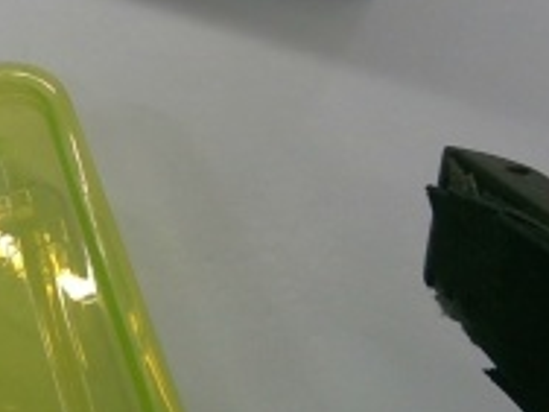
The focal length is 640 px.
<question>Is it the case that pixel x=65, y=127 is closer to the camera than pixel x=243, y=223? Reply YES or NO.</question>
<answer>YES</answer>
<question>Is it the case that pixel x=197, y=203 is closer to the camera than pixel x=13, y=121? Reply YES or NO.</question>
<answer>NO</answer>
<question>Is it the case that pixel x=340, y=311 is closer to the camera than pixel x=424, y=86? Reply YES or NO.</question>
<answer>YES</answer>
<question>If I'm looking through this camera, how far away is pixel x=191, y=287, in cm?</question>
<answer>20.9 centimetres</answer>
